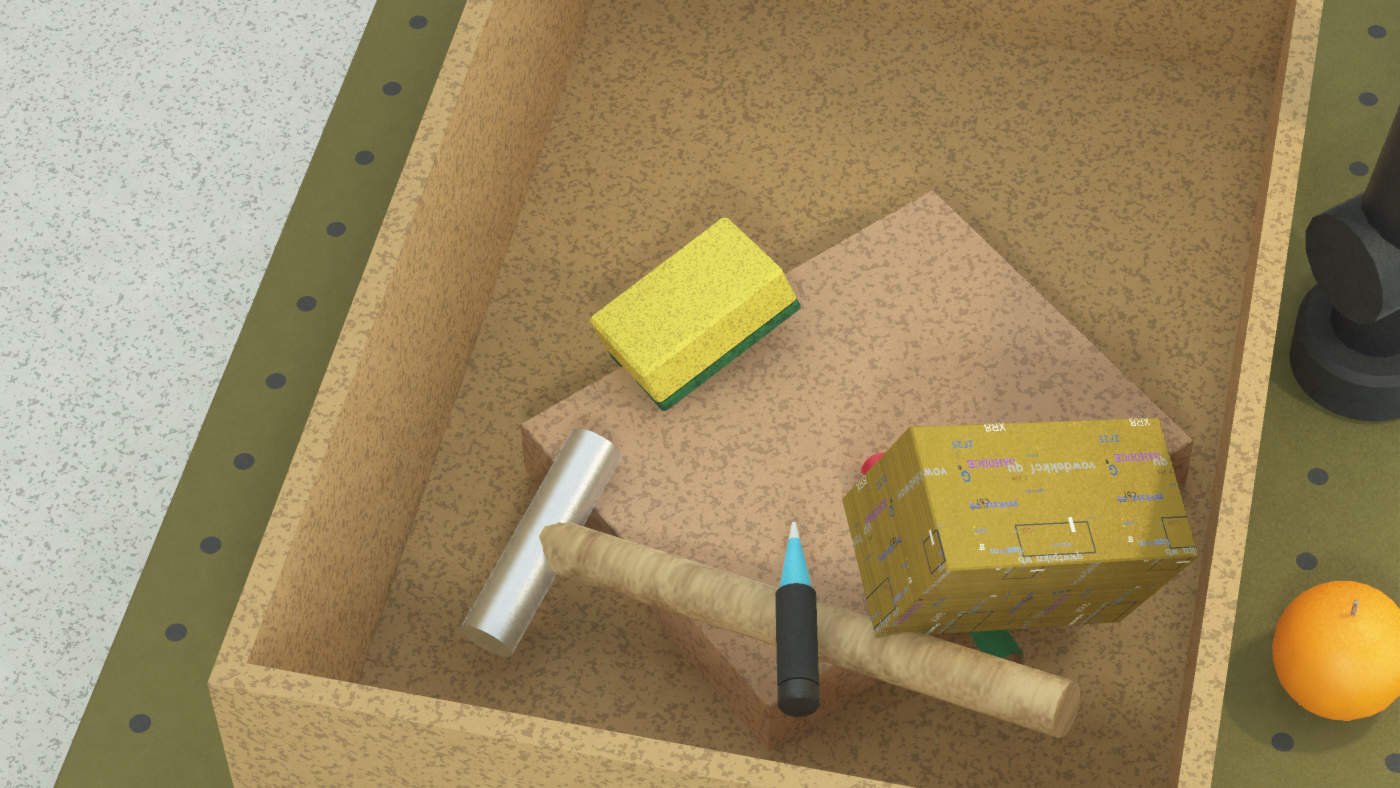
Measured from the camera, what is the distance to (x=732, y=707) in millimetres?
1436

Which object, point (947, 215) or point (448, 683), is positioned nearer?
point (448, 683)

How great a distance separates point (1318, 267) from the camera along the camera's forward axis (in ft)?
4.913

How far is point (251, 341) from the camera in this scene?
158.2 centimetres

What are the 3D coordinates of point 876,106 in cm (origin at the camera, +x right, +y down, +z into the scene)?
(9.5, -15.5, 167.2)

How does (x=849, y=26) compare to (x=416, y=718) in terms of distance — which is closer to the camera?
(x=416, y=718)

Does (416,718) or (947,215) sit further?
(947,215)

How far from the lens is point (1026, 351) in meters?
1.518

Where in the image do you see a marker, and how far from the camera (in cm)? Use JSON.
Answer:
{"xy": [796, 635], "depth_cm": 134.0}

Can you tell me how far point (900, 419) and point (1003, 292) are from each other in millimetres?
96

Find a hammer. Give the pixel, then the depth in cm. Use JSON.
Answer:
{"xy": [731, 603], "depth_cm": 138.4}

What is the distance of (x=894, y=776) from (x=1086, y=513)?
17.1 centimetres

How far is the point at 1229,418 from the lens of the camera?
140.8 cm

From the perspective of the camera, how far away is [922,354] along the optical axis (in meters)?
1.518

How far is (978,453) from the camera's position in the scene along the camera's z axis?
4.327 ft

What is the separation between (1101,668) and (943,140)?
33.9 cm

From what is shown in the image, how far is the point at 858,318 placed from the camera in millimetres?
1532

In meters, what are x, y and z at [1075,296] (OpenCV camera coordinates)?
(0.192, -0.050, 1.589)

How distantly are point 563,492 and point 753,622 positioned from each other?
0.123 m
